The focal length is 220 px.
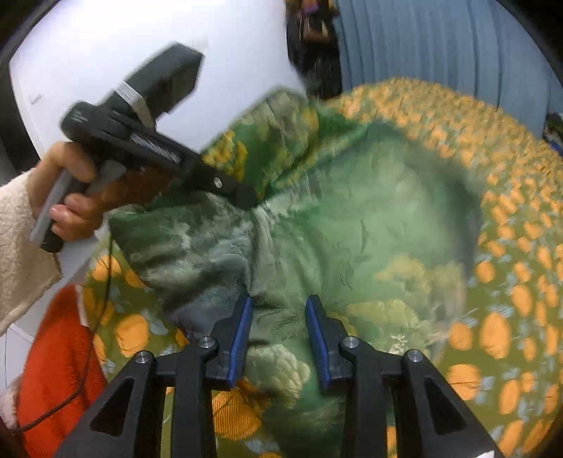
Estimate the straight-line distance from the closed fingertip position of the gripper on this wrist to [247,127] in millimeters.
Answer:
139

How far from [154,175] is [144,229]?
4.0 cm

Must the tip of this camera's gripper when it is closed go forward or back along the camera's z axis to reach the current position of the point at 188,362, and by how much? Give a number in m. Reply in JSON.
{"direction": "back", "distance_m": 0.066}

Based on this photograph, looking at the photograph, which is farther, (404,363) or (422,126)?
(422,126)

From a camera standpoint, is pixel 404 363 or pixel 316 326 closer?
pixel 404 363

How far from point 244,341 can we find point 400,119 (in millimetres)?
624

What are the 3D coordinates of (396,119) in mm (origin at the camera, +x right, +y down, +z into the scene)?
(321, -332, 450)

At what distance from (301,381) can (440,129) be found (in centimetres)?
63.5

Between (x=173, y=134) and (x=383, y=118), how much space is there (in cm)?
146.7

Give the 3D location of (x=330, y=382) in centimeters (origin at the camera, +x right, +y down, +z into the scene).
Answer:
(1.8, 4.8, 6.3)

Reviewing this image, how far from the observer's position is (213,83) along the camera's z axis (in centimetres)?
131.6

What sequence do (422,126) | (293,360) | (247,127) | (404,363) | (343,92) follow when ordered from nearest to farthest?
1. (404,363)
2. (293,360)
3. (247,127)
4. (422,126)
5. (343,92)

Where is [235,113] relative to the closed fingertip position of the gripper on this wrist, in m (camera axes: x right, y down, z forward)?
(-0.359, -1.157, 1.491)

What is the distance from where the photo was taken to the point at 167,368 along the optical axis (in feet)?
0.213

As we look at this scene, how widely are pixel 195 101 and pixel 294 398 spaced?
1800mm

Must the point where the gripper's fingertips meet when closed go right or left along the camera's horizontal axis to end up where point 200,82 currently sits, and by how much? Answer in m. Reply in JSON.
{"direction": "left", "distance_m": 0.585}

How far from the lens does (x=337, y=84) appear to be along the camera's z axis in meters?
1.785

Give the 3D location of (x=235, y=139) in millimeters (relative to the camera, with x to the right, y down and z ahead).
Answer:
(-35, -86, 164)

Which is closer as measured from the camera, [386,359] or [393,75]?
[386,359]

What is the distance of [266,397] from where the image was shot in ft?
0.282

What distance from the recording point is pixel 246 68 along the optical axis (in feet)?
4.621

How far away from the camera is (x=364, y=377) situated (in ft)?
0.186

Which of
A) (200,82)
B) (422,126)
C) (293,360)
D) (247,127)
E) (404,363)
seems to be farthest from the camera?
(200,82)

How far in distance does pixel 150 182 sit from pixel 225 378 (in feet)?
0.438

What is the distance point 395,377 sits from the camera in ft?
0.202

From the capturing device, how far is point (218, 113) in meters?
1.515

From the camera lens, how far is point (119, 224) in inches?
4.62
